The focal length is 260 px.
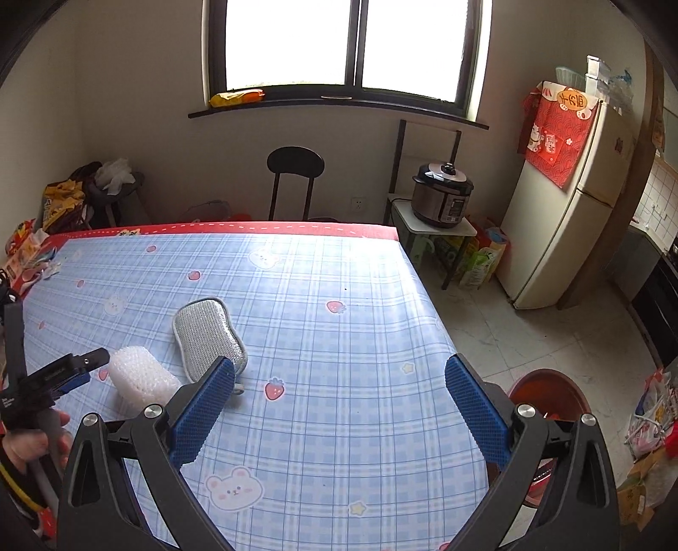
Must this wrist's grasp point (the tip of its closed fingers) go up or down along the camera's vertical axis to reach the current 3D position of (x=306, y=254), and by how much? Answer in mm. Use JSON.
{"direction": "up", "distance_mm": 89}

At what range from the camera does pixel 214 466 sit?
21.8 cm

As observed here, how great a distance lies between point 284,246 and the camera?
0.502m

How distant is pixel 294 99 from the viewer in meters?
0.968

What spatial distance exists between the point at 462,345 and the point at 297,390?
1.131 meters

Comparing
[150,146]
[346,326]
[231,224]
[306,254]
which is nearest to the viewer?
[346,326]

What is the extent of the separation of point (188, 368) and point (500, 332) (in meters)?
1.479

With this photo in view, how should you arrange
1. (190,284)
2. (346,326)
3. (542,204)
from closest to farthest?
(346,326) → (190,284) → (542,204)

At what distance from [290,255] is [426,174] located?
0.843 meters

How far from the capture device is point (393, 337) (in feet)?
1.182

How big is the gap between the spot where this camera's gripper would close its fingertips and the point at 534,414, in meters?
0.095

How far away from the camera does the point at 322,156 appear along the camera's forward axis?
3.943 ft

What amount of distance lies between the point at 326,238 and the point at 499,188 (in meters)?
1.482

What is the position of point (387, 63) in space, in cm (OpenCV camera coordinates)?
(26.0, -113.9, 98.9)

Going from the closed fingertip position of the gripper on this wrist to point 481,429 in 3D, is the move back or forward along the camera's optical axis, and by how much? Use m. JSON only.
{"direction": "back", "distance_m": 0.057}

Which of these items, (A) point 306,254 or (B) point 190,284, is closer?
(B) point 190,284

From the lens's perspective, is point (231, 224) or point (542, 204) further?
point (542, 204)

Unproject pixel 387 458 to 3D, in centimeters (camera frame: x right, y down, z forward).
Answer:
(5.6, 19.7, 23.9)

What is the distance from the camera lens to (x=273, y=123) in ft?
3.402

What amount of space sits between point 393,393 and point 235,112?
126.4cm

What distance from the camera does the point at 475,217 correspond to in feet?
5.058

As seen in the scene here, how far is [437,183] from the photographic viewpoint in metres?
0.999

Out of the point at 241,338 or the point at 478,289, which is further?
the point at 478,289

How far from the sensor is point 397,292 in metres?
0.420

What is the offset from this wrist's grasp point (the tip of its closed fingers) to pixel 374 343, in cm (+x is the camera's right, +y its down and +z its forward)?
(5.0, 4.9, 22.7)

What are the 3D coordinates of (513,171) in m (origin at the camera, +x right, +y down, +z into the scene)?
(1.136, -0.717, 1.294)

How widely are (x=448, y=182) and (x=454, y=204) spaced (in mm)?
109
